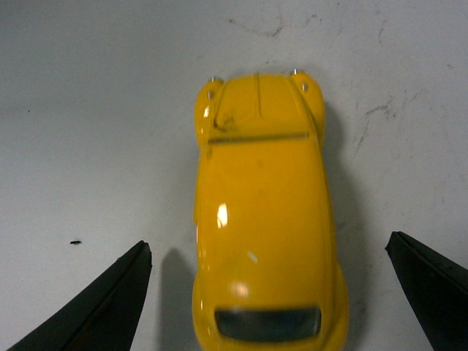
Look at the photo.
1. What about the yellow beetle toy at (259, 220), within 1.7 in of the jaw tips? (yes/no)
yes
